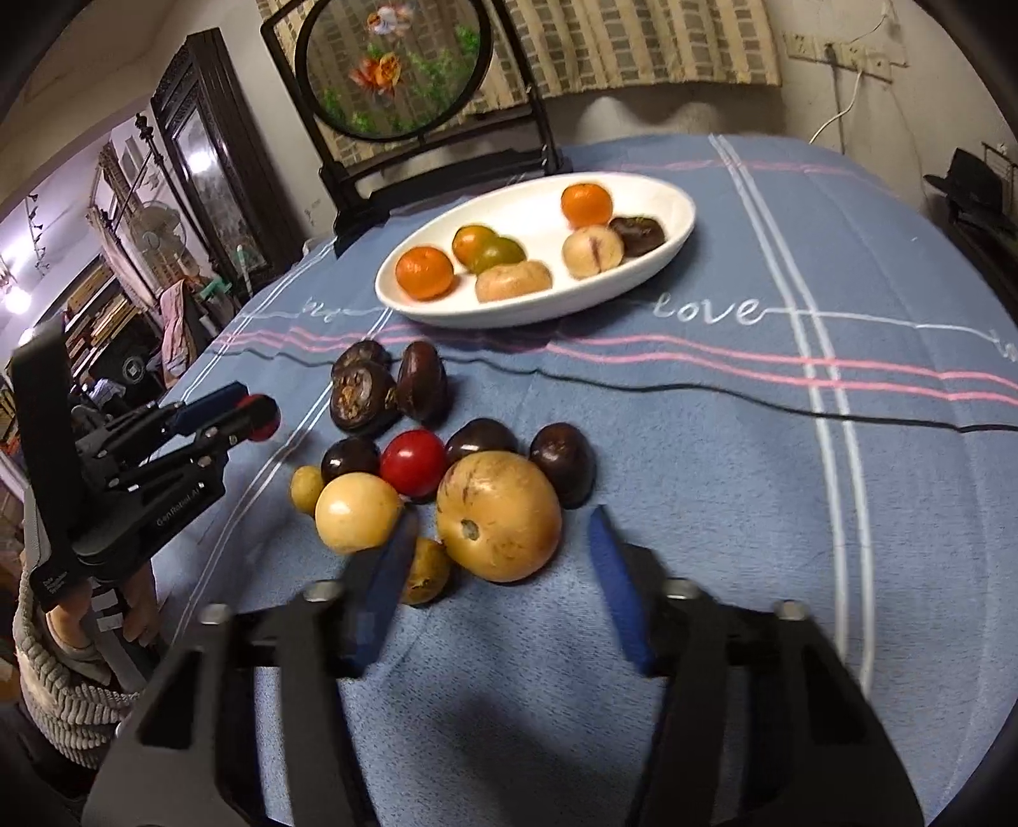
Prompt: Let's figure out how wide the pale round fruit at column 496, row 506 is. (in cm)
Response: Best guess: 4.2 cm.

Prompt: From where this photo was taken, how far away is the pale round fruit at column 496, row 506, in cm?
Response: Depth: 11.9 cm.

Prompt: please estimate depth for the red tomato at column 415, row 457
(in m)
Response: Roughly 0.162 m from the viewpoint.

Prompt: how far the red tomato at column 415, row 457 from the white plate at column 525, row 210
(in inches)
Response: 11.8 in

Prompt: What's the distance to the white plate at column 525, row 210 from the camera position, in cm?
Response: 35.5 cm or so.

